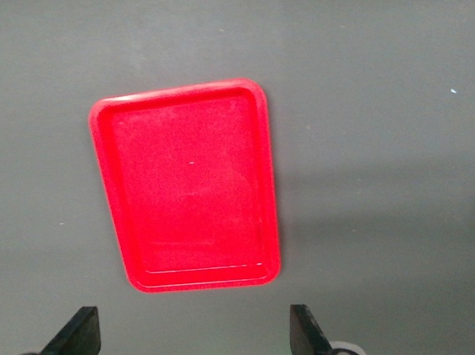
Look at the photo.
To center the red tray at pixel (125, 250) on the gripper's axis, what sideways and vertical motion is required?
left: 14.7 cm, then down: 5.4 cm
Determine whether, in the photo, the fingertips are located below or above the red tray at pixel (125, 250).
below
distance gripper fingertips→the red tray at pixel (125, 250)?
42.5 cm
